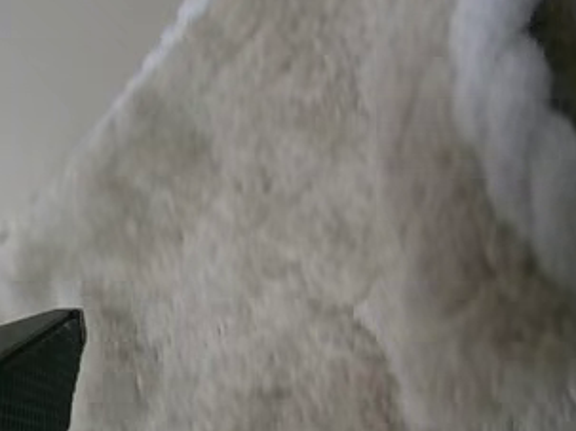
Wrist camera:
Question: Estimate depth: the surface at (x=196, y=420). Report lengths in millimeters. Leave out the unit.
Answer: 137

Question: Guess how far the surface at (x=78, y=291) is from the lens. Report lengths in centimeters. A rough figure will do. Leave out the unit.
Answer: 18

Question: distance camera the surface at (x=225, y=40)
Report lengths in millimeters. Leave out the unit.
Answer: 134

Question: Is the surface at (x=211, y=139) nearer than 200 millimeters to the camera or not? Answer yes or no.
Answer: Yes

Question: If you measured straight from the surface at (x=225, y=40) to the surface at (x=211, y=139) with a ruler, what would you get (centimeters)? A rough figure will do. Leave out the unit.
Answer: 2

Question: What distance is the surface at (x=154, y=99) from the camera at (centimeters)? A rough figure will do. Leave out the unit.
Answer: 15

